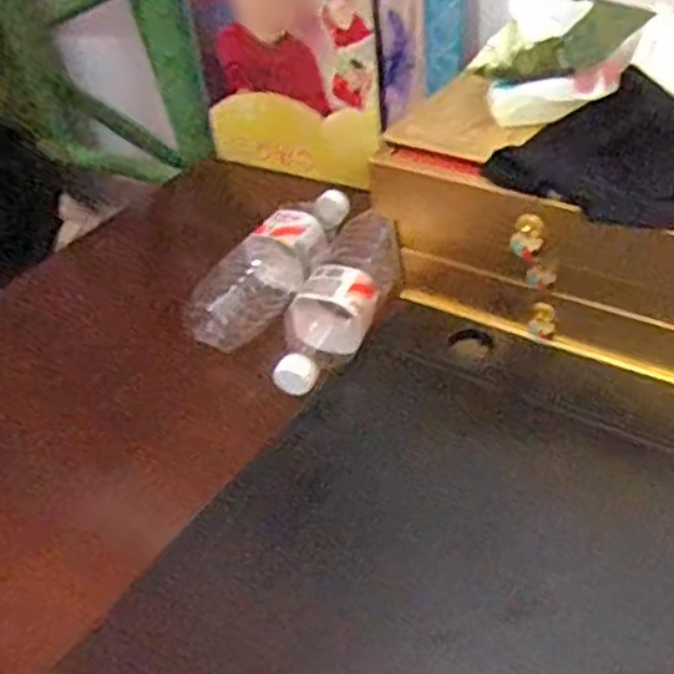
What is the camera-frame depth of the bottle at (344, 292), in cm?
69.8
